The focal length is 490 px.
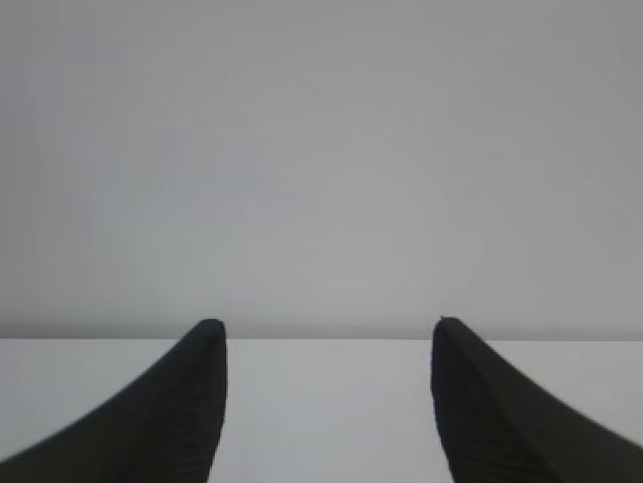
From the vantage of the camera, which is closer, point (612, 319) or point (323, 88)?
point (323, 88)

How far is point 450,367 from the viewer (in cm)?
10.6

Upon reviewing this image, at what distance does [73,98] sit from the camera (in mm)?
478

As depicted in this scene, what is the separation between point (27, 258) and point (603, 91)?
2.080 feet

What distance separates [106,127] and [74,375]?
0.258 m

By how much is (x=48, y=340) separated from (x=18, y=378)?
0.068 metres

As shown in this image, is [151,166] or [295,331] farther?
[295,331]

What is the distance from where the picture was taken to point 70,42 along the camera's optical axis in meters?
0.455

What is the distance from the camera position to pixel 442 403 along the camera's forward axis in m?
0.110

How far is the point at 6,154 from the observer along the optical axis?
1.622 feet

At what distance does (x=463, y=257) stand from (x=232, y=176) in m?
0.286

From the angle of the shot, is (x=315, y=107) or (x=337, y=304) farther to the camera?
(x=337, y=304)

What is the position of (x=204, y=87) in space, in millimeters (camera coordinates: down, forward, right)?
(-134, 481, -114)

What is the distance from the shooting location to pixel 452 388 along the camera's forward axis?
104 mm

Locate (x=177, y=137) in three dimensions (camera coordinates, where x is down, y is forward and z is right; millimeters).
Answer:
(-88, 500, -146)

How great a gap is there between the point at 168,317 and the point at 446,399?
0.539 metres

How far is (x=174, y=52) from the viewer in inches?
18.34

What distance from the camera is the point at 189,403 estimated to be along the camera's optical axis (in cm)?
9.1

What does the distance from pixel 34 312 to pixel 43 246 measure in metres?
0.092

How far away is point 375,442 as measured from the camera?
468 millimetres

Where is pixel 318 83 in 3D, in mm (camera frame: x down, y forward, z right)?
(-139, 486, -3)
